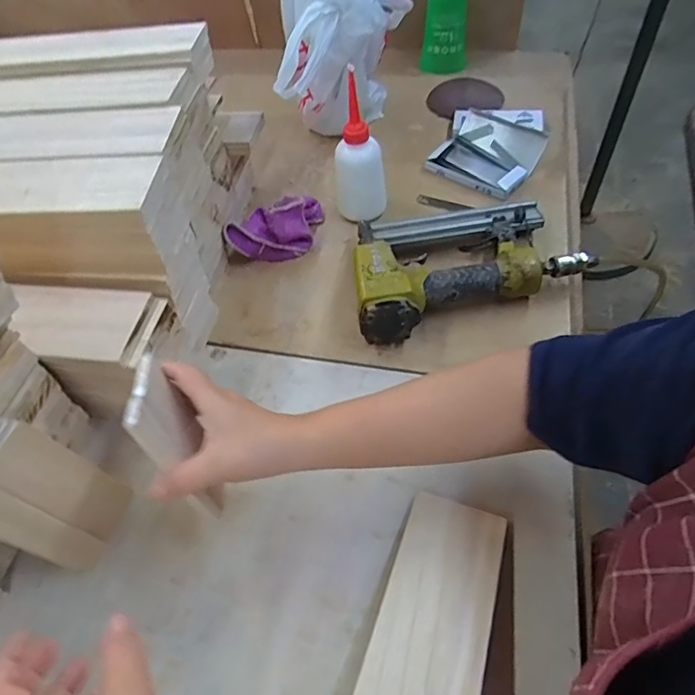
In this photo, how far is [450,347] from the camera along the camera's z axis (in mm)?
519

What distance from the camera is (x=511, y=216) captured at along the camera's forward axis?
576 mm

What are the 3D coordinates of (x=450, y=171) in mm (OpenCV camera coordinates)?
(137, -236, 673)

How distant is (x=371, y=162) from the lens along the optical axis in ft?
1.932

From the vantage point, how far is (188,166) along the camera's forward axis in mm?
498

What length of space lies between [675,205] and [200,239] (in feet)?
5.136

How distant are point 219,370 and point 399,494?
0.227 m

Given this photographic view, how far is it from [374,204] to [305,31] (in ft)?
0.723

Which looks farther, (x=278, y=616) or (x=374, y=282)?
(x=374, y=282)

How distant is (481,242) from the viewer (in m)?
0.569

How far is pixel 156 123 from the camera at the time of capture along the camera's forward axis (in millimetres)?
465

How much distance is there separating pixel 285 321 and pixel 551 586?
35.8cm

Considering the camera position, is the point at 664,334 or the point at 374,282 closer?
the point at 664,334

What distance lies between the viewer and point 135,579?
40.0 centimetres

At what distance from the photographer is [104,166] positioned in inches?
17.39

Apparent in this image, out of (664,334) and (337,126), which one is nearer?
(664,334)

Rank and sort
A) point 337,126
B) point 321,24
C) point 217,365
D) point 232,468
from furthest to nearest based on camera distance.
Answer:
point 337,126, point 321,24, point 217,365, point 232,468

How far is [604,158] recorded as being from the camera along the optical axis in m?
1.327

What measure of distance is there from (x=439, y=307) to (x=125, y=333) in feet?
1.035

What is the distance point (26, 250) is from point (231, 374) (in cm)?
21.8

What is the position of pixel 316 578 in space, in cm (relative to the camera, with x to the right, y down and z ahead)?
(-2.6, 18.6, 40.6)

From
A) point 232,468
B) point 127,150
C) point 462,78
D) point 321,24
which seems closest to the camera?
point 232,468

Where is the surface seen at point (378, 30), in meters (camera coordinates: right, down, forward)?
(0.039, -0.401, 0.629)
